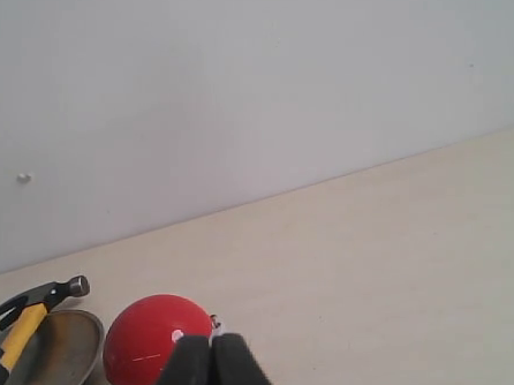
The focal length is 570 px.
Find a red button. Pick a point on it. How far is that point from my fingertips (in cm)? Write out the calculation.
Where the fingertips would meet: at (212, 378), depth ≈ 12.0 cm
Red button: at (146, 339), depth ≈ 42.7 cm
Forward = object depth - fingertip depth = 42.7 - 12.0 = 30.7 cm
Right of the fingertips ≈ -4.5 cm
Down from the fingertips ≈ 5.7 cm
Distance = √(forward² + right² + down²) = √(30.7² + (-4.5)² + 5.7²) = 31.5 cm
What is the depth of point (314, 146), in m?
0.671
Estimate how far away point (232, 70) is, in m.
0.635
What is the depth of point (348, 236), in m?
0.563
